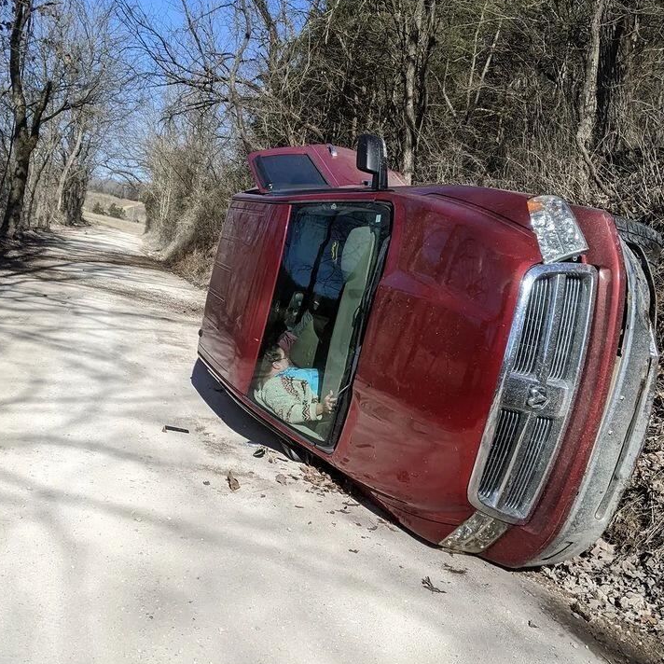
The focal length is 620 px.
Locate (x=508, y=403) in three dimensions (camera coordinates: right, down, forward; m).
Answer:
(0.88, 0.35, 3.04)

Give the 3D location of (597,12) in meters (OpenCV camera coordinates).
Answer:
(3.86, -4.64, 8.94)

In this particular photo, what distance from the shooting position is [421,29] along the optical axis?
12065 millimetres

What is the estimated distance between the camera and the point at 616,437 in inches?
122

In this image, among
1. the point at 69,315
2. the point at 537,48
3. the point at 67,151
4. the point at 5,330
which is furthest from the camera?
the point at 67,151

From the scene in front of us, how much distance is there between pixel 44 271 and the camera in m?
12.9

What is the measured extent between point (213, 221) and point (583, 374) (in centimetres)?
1625

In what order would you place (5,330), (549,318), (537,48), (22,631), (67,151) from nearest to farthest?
(22,631), (549,318), (5,330), (537,48), (67,151)

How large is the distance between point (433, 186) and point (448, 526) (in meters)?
2.12

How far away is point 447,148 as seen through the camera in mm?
11741

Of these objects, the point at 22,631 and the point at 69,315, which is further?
the point at 69,315

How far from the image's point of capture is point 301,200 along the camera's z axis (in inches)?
183

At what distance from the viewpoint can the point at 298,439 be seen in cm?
409

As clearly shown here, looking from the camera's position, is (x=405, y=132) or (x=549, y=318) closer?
(x=549, y=318)

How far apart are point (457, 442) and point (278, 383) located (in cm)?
179

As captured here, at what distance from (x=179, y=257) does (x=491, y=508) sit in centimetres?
1931

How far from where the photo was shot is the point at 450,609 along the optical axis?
3081mm

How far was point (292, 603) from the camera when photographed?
2.89m

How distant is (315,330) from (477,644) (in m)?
2.27

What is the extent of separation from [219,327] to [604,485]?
3.52m

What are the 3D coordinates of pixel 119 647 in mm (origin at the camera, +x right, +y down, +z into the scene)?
(-830, 1235, 2412)

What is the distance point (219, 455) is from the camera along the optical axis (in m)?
4.67

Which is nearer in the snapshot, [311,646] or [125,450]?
[311,646]
